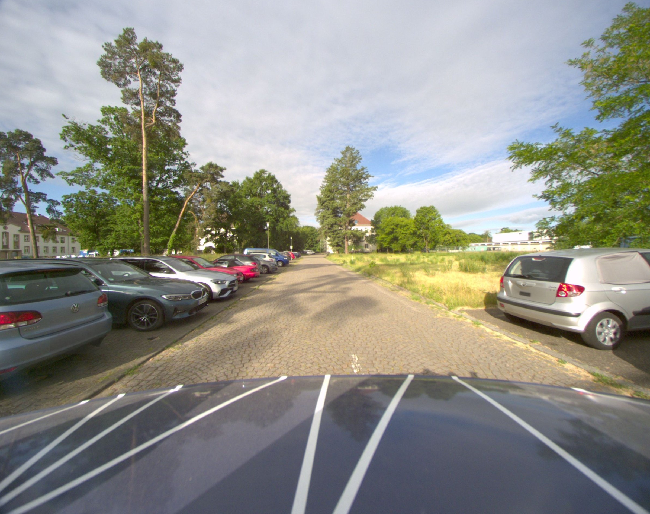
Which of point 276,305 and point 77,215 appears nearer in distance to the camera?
point 276,305

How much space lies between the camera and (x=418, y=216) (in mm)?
55480

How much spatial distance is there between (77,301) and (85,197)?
253 ft

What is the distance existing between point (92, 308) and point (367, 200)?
64.1 meters

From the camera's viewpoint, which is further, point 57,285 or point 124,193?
point 124,193

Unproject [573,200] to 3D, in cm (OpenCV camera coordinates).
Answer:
(644, -145, 630)

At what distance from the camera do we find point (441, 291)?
8.34 metres

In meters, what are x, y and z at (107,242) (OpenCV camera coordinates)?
(-52.46, -3.50, 60.01)

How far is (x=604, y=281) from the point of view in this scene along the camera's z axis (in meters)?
3.70

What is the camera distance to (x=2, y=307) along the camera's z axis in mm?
2941

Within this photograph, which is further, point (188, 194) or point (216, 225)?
point (216, 225)

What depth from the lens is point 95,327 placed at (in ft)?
11.9

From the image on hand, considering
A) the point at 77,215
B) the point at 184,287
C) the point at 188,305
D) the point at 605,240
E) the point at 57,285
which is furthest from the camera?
the point at 77,215

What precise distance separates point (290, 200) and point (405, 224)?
116 ft

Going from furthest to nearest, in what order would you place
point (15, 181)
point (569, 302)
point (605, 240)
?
point (15, 181)
point (605, 240)
point (569, 302)

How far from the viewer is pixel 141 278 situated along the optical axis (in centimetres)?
637

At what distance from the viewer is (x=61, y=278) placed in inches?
137

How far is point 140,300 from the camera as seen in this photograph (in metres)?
4.94

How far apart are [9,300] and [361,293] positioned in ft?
27.5

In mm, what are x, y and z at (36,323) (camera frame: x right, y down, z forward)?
(-3291, 751, 2875)

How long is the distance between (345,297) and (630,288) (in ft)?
20.8

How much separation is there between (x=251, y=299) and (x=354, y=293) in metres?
3.89

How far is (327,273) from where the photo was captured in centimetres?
1748
